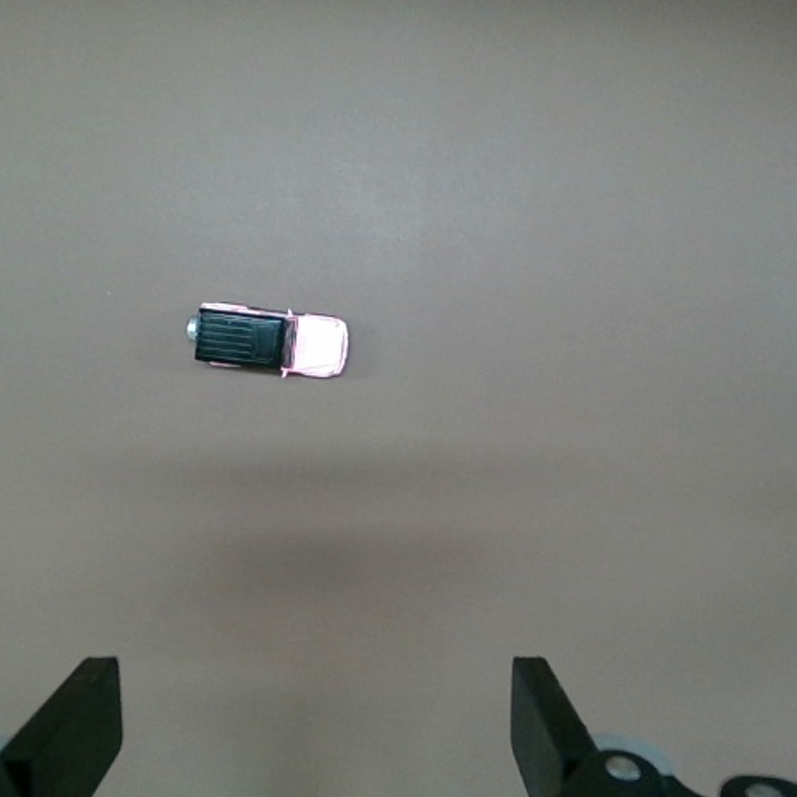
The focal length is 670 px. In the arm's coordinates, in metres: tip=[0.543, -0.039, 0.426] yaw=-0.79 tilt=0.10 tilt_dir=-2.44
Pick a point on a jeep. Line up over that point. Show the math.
Jeep: at (271, 340)
Spot straight below the gripper: (352, 399)
Error right in the picture ~ -0.065 m
Error up in the picture ~ 0.056 m
Picture right, in the arm's axes = (cos(yaw), sin(yaw)) = (cos(-0.79), sin(-0.79)) = (0.704, -0.710)
Picture up, in the arm's axes = (-sin(yaw), cos(yaw)) = (0.710, 0.704)
Move = error right * picture right + error up * picture up = -0.065 * (0.704, -0.710) + 0.056 * (0.710, 0.704) = (-0.006, 0.086) m
New position = tip + move = (0.543, -0.039) + (-0.006, 0.086) = (0.537, 0.047) m
Distance to move = sqrt((-0.006)**2 + 0.086**2) = 0.086 m
Lined up before the move (within 0.02 m)? 0.086 >= 0.02, so no
